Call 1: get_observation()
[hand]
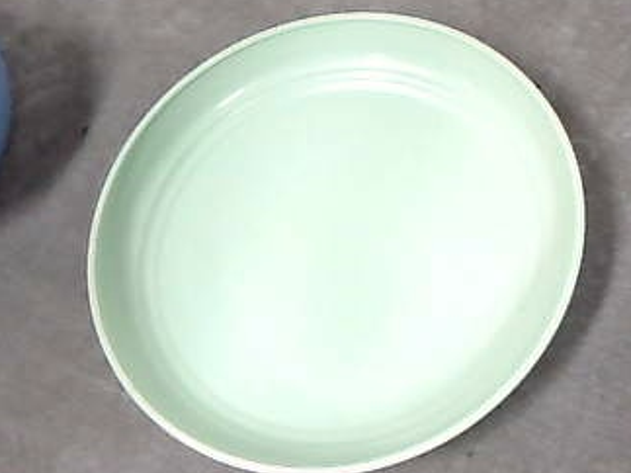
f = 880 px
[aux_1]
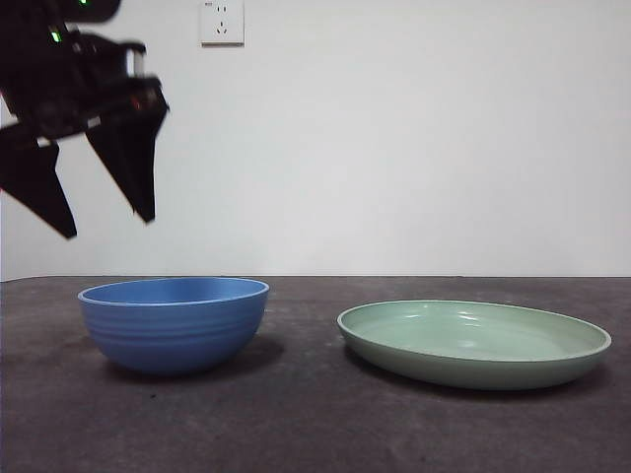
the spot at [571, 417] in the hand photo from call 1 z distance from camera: 323 mm
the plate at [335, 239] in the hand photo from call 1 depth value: 371 mm
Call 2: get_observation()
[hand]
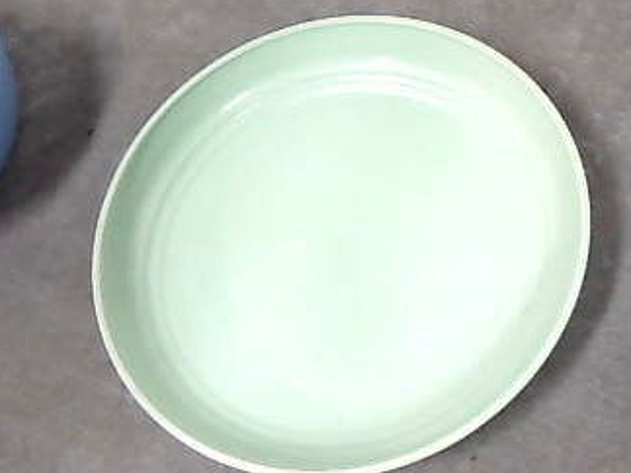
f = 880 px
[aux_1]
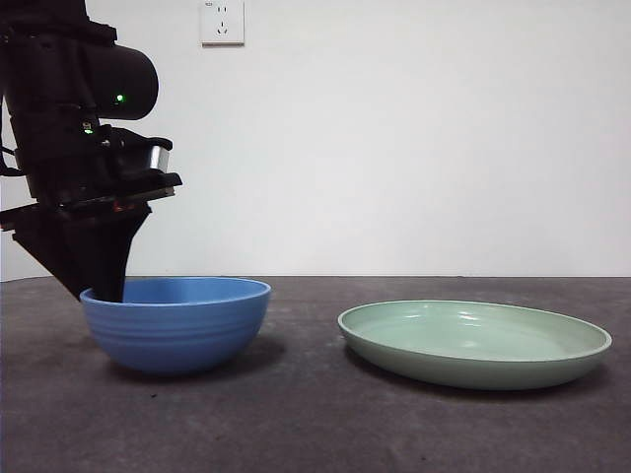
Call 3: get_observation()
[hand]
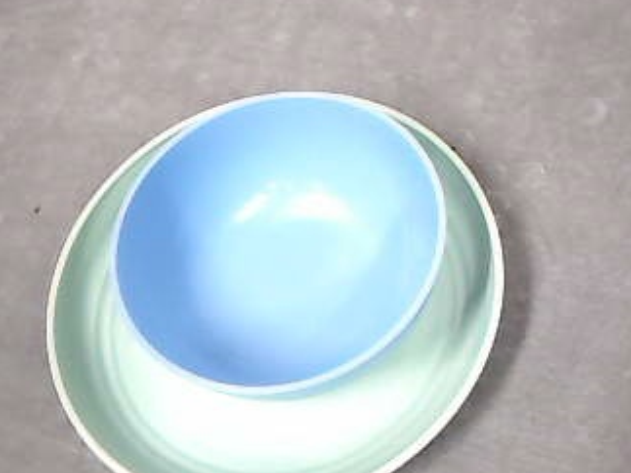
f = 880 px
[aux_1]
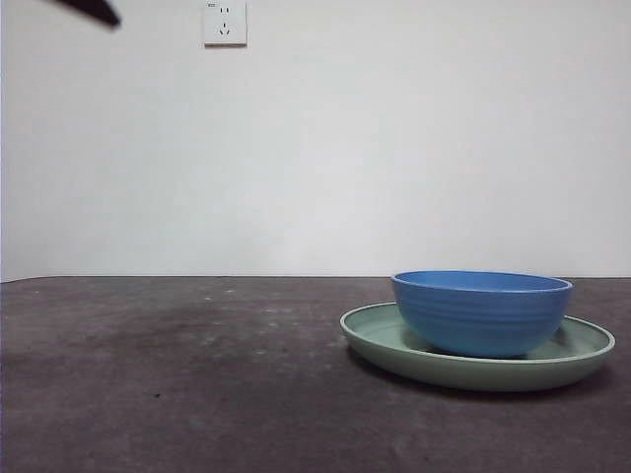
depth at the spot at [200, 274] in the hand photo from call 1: 377 mm
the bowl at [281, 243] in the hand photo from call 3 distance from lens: 412 mm
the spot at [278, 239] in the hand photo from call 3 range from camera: 413 mm
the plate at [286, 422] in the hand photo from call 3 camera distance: 366 mm
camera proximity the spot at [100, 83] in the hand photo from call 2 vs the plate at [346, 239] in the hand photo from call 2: The plate at [346, 239] in the hand photo from call 2
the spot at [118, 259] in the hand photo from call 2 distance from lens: 376 mm
